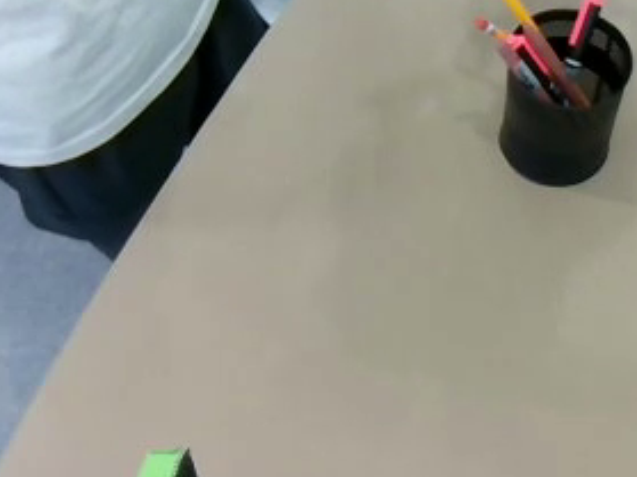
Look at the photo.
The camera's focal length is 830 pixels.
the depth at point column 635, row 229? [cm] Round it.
Somewhere near 55 cm.
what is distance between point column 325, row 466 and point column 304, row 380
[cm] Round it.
Close to 6 cm.
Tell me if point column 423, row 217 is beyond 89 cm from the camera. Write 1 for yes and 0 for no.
0
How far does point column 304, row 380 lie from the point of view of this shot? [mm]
It's 540 mm away.
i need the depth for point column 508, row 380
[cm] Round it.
The depth is 52 cm.
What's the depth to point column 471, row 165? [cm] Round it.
Approximately 59 cm.
